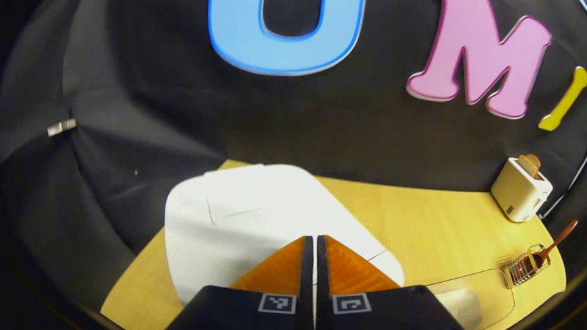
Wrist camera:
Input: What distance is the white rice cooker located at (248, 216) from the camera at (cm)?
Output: 23.3 cm
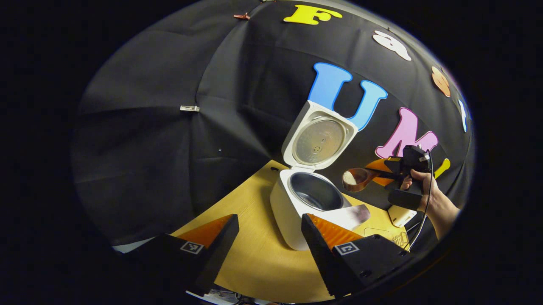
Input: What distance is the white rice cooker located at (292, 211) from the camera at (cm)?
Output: 30.6 cm
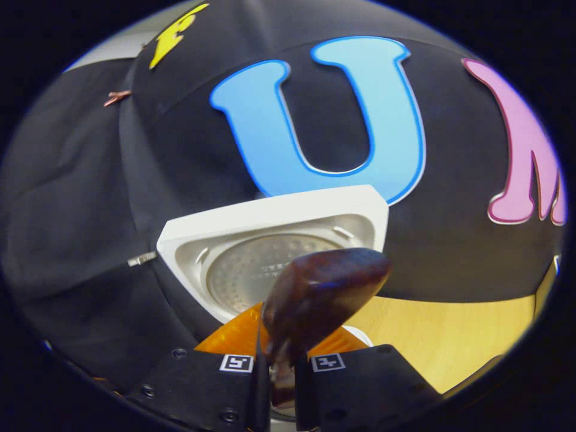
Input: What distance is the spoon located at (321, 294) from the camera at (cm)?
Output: 5.2 cm
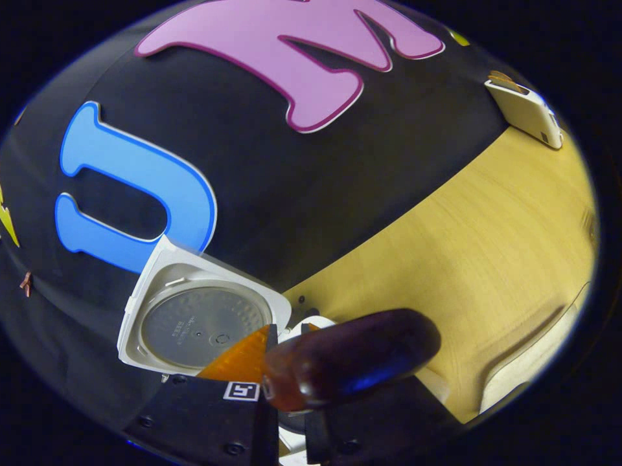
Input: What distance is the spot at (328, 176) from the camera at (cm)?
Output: 29.2 cm
